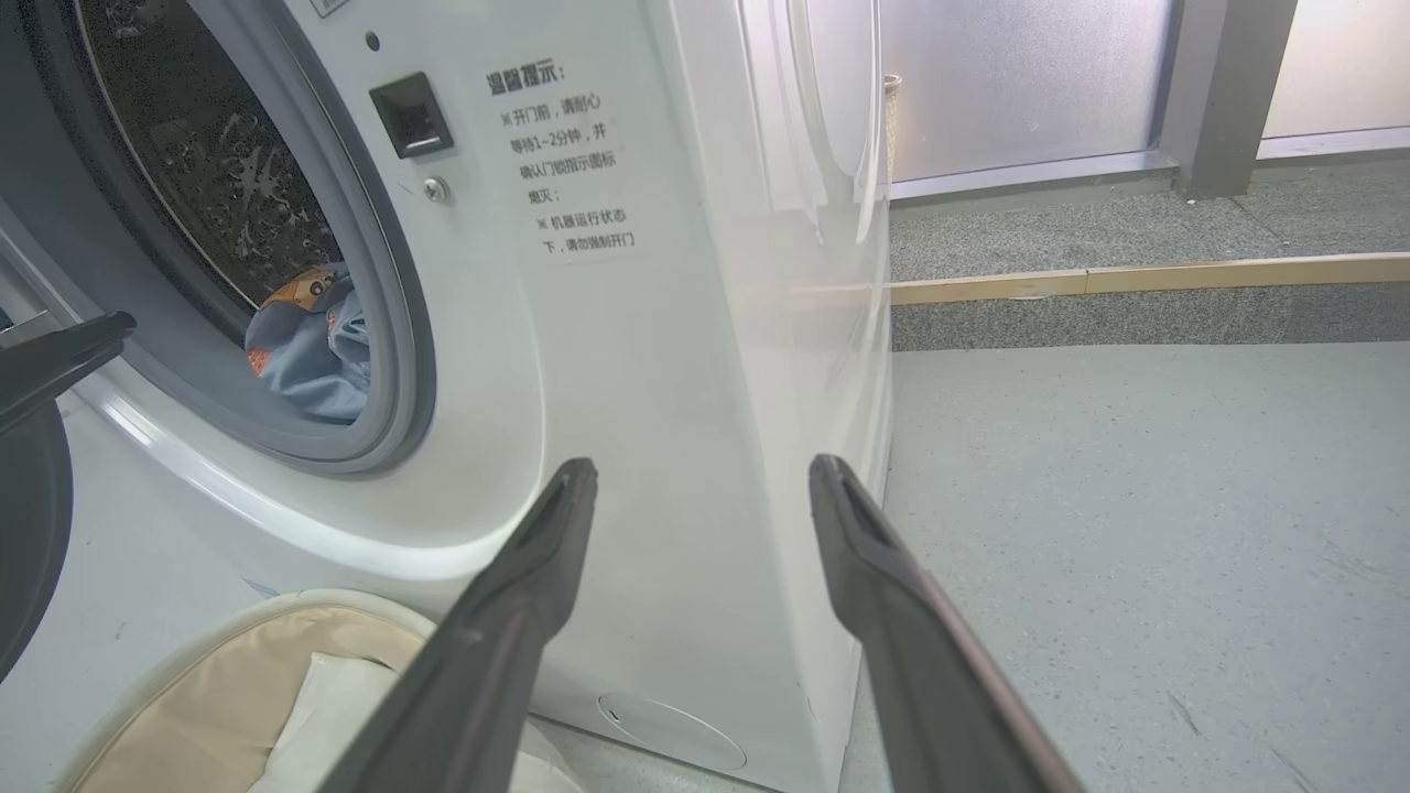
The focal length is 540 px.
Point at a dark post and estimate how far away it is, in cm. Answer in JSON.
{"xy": [1222, 99], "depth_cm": 67.7}
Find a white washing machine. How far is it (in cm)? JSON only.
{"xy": [661, 362], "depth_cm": 16.5}
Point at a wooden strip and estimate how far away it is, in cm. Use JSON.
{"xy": [1157, 275], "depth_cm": 63.3}
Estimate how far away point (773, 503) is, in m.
0.195
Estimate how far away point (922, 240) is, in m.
0.809
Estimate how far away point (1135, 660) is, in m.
0.409
